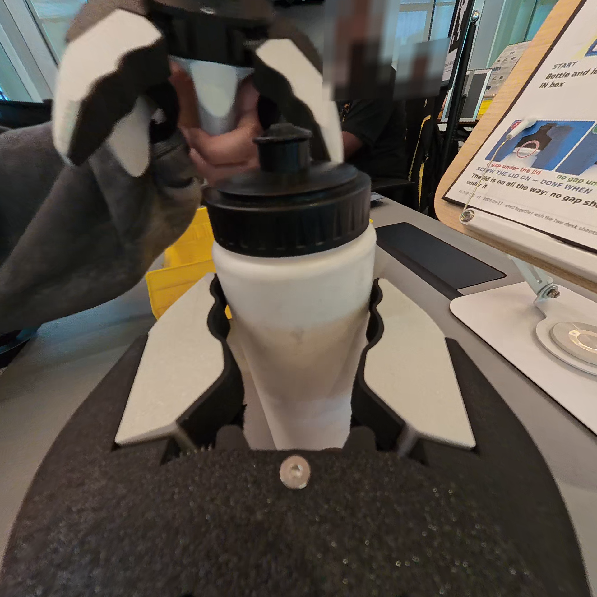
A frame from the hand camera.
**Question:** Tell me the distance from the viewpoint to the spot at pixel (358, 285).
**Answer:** 0.099 metres.

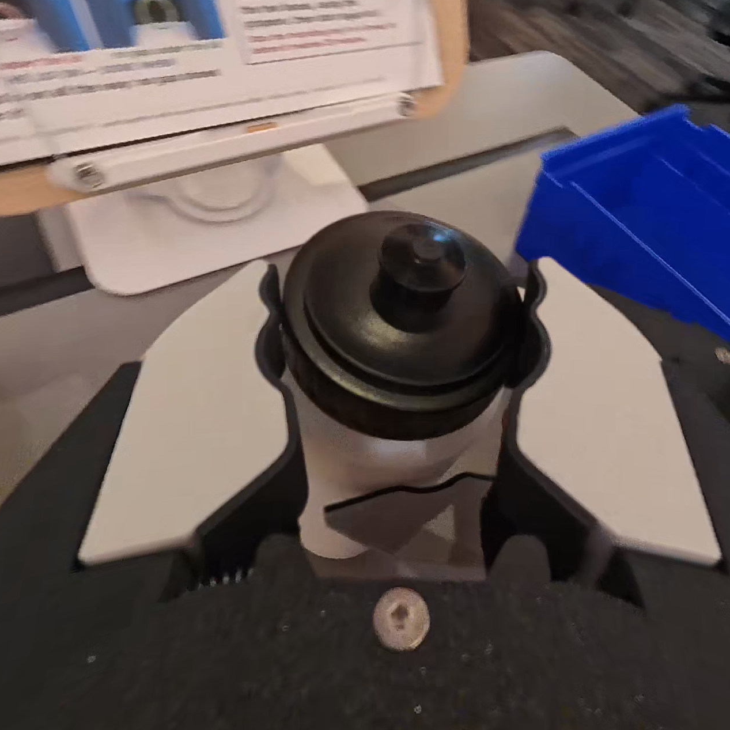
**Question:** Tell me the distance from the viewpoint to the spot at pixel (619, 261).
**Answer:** 0.315 metres.

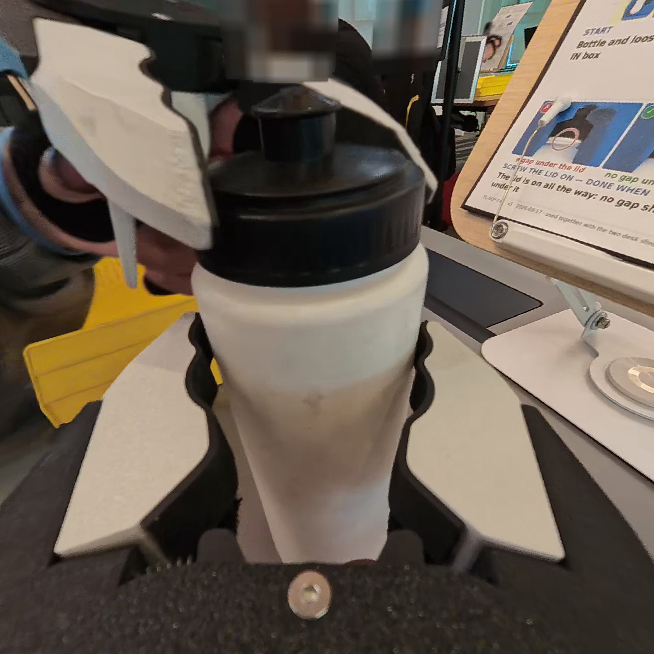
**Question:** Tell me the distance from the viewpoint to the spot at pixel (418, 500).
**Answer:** 0.067 metres.

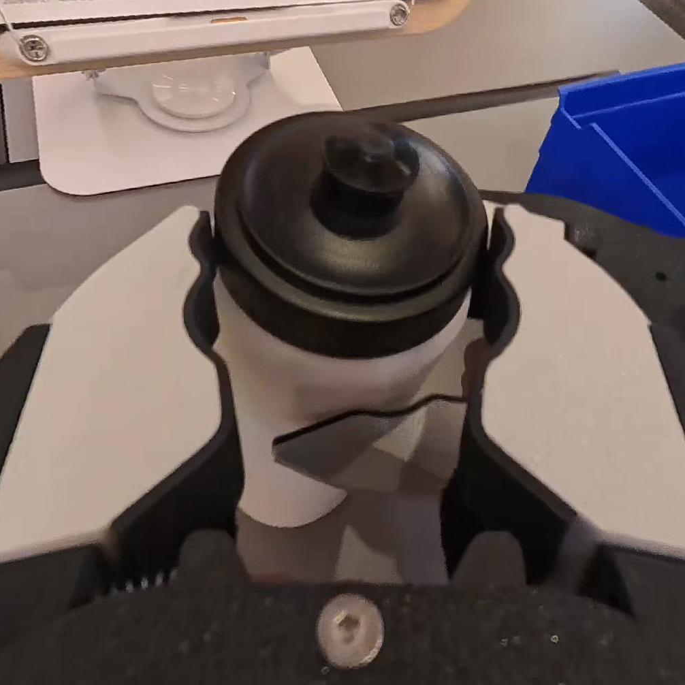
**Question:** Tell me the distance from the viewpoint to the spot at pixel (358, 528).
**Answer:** 0.295 metres.

